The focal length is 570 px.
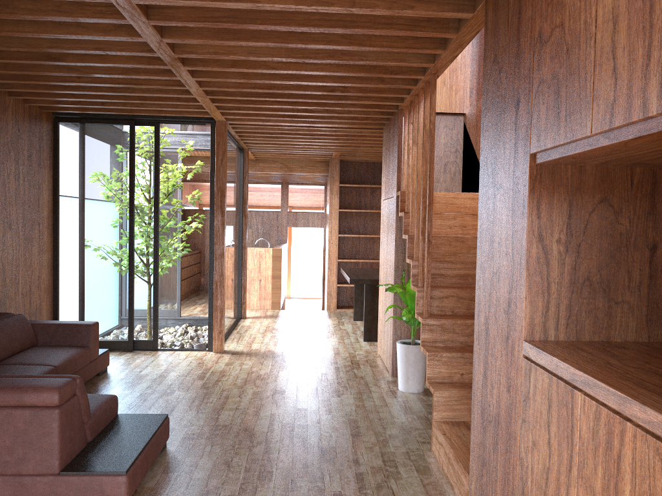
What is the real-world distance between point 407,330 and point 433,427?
5.46 feet

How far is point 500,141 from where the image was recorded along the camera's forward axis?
225 cm

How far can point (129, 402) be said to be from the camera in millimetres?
4085

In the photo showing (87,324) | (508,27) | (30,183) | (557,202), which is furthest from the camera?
(30,183)

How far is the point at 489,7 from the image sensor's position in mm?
2426

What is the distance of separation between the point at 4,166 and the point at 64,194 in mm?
936

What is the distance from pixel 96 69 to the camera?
392cm

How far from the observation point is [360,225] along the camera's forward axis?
9.05 m

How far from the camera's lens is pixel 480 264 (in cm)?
249

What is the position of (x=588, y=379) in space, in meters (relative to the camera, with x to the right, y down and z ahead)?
(0.66, 0.34, 1.52)

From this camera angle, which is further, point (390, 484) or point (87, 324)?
point (87, 324)

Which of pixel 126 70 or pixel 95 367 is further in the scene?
pixel 95 367

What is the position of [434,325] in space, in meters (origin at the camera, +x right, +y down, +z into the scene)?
(0.61, 0.48, 3.71)

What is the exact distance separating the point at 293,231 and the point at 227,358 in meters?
7.98

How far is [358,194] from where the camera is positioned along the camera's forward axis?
903 cm

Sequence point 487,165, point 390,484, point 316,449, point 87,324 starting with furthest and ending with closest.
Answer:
point 87,324, point 316,449, point 390,484, point 487,165

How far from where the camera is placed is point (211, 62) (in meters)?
3.69

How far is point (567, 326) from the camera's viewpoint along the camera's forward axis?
1992mm

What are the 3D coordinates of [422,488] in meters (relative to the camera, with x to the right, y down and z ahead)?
(0.41, 1.18, 2.85)

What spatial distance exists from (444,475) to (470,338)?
100cm

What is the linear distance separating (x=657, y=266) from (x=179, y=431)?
9.26ft

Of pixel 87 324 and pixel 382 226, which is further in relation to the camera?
pixel 382 226

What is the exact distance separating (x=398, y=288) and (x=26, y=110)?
359 cm
